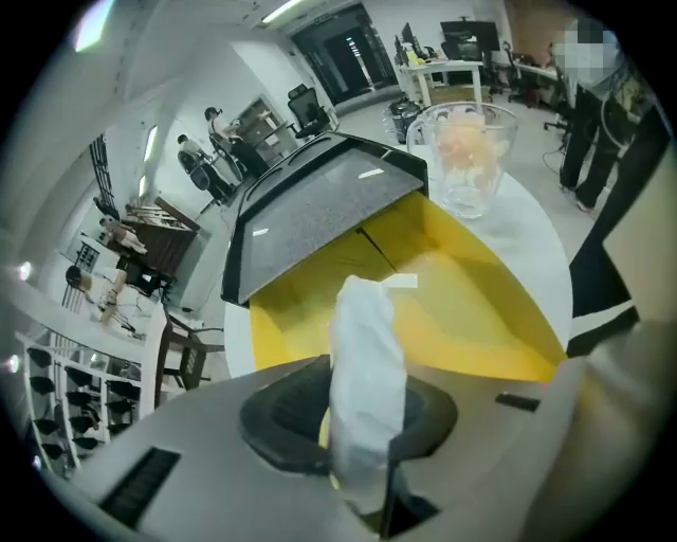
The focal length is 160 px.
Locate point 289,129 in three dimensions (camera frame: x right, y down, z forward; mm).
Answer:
(-883, -2399, 2081)

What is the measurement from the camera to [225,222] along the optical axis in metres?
2.09

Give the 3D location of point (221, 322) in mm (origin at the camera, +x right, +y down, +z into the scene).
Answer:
(-1222, 511, 1360)

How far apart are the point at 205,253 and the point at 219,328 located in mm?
1214

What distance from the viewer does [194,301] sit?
1647 millimetres

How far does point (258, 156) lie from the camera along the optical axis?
221.4 cm

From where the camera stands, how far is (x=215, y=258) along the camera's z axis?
1.95 m

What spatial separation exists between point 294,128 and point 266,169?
87.0 cm

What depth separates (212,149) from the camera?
7.187 ft

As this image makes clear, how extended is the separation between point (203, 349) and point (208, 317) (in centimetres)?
106.8

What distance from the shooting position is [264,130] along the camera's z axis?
196.6cm

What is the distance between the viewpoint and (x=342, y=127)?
268.6cm

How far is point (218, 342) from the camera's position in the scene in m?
1.22

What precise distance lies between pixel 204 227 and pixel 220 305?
225.2 cm
